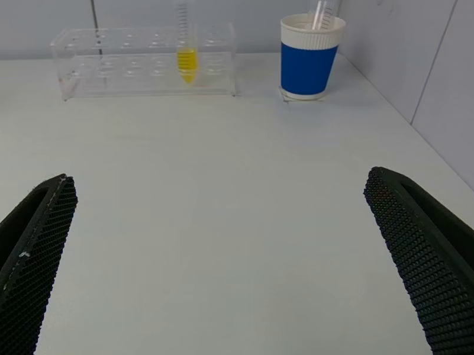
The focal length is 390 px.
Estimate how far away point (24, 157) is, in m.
0.41
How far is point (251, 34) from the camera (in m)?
0.66
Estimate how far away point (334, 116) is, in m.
0.46
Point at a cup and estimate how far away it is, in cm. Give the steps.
Pixel: (308, 45)
Opposite edges: (313, 29), (313, 99)
Size in pixels = 99 - 29 = 70 px
True size: about 8.7 cm
Distance = focal length * true size / size in pixels = 390 * 8.7 / 70 = 48.5 cm
